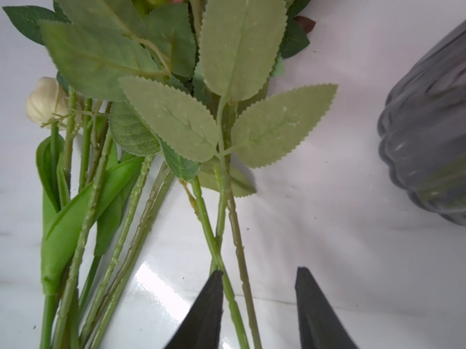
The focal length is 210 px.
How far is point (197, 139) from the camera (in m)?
0.104
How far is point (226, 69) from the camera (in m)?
0.106
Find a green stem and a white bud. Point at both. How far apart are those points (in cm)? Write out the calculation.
Green stem: pixel (136, 192), depth ~ 15.9 cm
White bud: pixel (47, 100), depth ~ 17.1 cm
Gap in the image plane ~ 10.3 cm
Depth gap = 17.1 - 15.9 = 1.2 cm
Total distance = sqrt(gap in the image plane**2 + depth gap**2) = sqrt(10.3**2 + 1.2**2) = 10.4 cm
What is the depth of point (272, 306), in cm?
14.6
